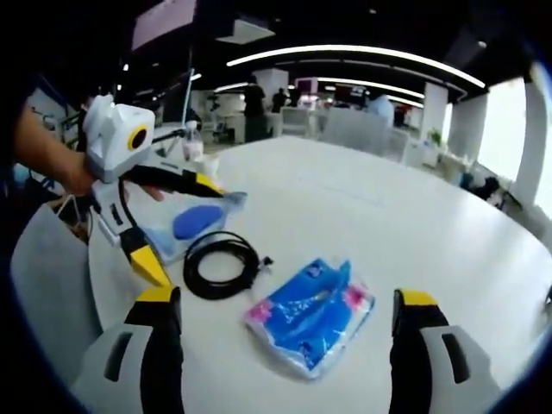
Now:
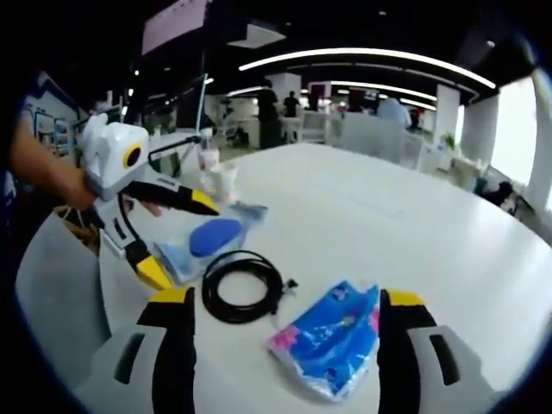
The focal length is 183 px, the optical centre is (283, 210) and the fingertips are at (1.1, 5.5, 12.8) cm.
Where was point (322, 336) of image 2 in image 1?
[295, 310]
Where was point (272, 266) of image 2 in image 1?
[250, 245]
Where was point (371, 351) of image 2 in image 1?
[347, 327]
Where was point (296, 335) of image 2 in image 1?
[270, 308]
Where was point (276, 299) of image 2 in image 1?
[252, 276]
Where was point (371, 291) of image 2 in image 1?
[343, 266]
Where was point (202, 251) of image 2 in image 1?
[184, 234]
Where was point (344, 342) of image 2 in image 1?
[316, 314]
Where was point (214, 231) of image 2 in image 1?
[196, 216]
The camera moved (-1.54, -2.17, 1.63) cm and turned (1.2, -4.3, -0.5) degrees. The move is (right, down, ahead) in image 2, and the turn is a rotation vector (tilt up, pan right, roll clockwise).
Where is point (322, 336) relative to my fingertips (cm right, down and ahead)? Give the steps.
Same point in image 1: (295, 310)
Lens distortion: too large to triangulate
Depth by eye ≈ 16.0 cm
Right of the camera ≈ 4.1 cm
Down from the camera ≈ 13.7 cm
Offset = (right, down, depth) - fingertips = (4.1, 13.7, 16.0) - (1.1, 5.5, 12.8) = (3.0, 8.2, 3.2) cm
Would closing now pinch that exact spot? no
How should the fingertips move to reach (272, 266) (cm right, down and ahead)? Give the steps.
Same point in image 1: (250, 245)
Lens distortion: small
Corrected for the turn = (250, 245) rotated by (-1.2, 4.3, 0.5) degrees = (264, 248)
Disparity in y = 248 - 266 = -18 px
Pixels from centre = 248 - 210 = 38 px
Depth = (focal length · move down - pixels from centre · move ahead) / disparity = (183 · (-2.17) - 38 · 1.63) / (-18) = (-397.11 - 61.94) / (-18) = -459.05 / (-18) = 25.5 cm
Right of the camera ≈ -1.6 cm
Down from the camera ≈ 8.1 cm
Offset = (right, down, depth) - fingertips = (-1.6, 8.1, 25.5) - (1.1, 5.5, 12.8) = (-2.7, 2.6, 12.7) cm
Would closing now pinch that exact spot? no
